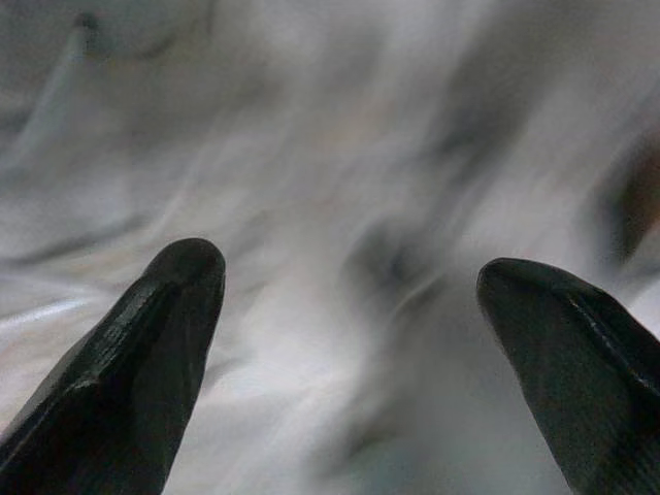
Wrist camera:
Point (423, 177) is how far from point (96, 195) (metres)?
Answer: approx. 0.637 m
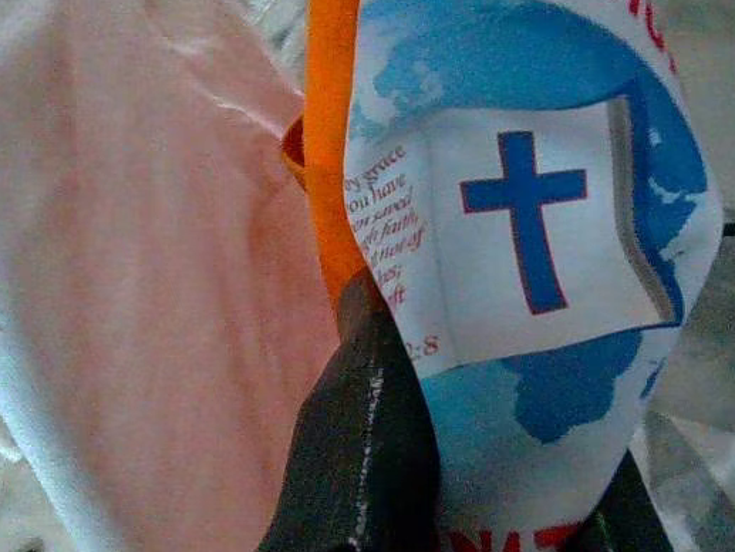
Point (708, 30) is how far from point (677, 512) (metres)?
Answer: approx. 0.718 m
